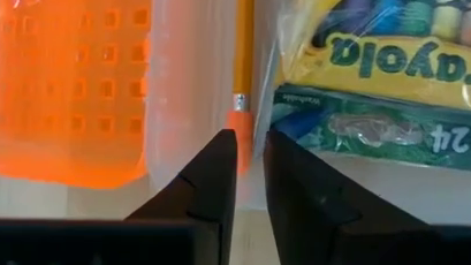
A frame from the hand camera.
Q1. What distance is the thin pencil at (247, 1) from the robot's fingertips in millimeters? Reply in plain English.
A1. The distance from the fingertips to the thin pencil at (247, 1) is 68 mm.

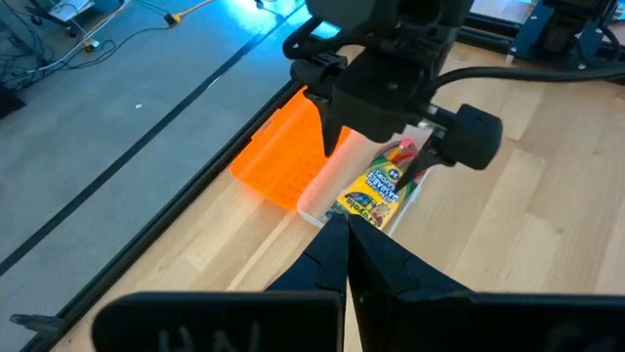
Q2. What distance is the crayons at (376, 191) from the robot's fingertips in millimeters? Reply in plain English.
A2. The distance from the fingertips to the crayons at (376, 191) is 328 mm.

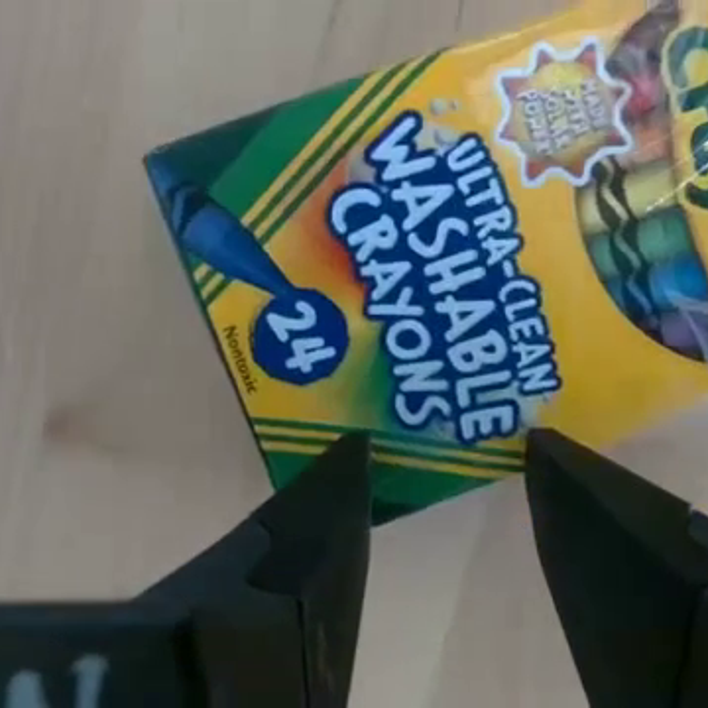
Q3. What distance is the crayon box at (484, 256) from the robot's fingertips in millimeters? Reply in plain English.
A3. The distance from the fingertips to the crayon box at (484, 256) is 36 mm.

